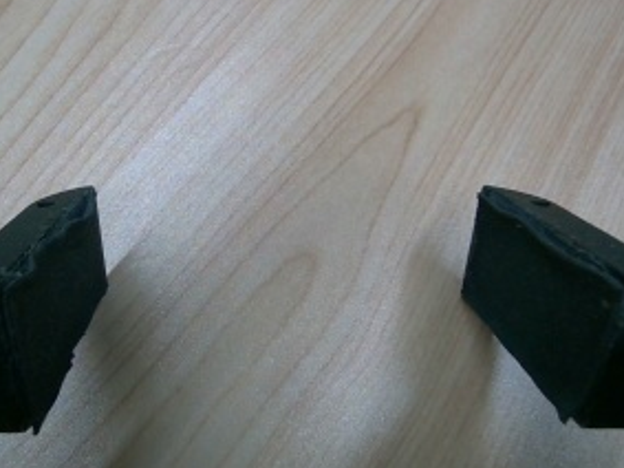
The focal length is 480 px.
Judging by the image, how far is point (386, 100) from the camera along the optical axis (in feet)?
0.409

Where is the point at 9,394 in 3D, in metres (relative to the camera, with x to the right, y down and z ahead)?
(-0.041, 0.022, 0.061)

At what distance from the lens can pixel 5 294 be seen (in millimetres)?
57

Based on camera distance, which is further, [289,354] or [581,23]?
[581,23]

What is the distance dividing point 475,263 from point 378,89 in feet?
0.181

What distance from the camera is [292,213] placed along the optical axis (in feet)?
0.356

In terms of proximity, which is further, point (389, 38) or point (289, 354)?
point (389, 38)

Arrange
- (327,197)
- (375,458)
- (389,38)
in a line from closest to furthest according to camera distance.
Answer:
(375,458) < (327,197) < (389,38)

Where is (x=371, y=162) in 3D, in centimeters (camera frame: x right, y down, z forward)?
(1.4, -1.7, 11.6)

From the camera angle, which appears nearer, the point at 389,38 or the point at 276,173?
the point at 276,173

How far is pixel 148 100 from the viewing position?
117mm

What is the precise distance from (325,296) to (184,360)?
1.24 inches

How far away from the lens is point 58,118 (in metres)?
0.111

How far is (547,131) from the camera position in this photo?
0.414ft

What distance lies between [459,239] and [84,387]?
0.084m

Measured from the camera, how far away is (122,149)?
11.0 cm

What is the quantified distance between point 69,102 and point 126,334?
6.2 cm

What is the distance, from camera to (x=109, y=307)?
94mm

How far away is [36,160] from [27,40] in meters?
0.039

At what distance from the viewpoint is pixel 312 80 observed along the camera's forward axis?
0.125 m

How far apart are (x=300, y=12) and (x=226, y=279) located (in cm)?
8.1

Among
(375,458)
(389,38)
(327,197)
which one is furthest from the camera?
(389,38)

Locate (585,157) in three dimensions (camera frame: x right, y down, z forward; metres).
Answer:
(0.066, -0.018, 0.124)
